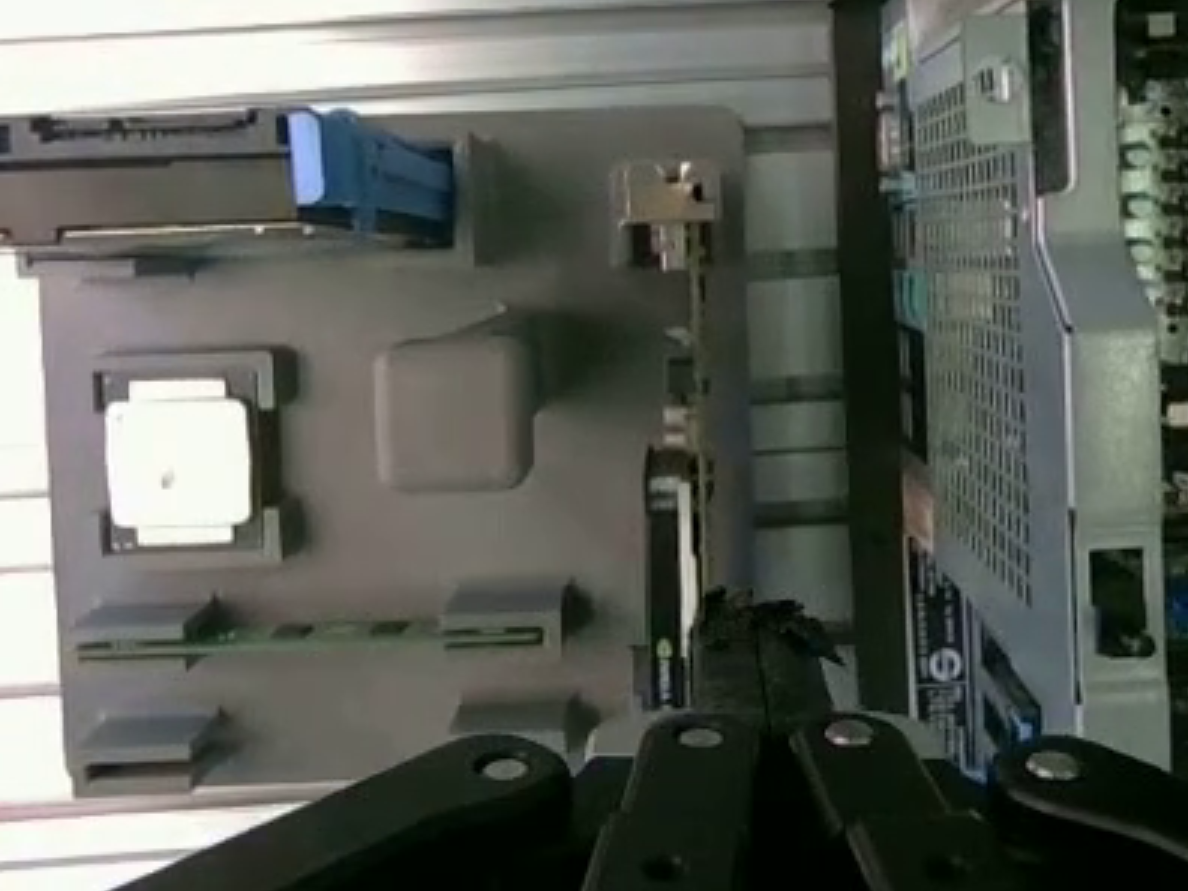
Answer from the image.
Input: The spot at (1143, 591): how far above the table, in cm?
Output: approximately 16.5cm
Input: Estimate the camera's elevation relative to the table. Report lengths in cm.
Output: approximately 37.6cm
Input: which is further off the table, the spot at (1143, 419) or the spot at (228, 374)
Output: the spot at (1143, 419)
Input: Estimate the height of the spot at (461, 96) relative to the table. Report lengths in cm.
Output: approximately 0.0cm
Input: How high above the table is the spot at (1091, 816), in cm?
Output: approximately 28.3cm
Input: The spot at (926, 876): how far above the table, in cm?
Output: approximately 29.3cm
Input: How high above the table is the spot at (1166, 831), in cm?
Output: approximately 28.6cm
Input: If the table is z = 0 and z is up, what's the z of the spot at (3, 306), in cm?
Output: approximately 0.0cm
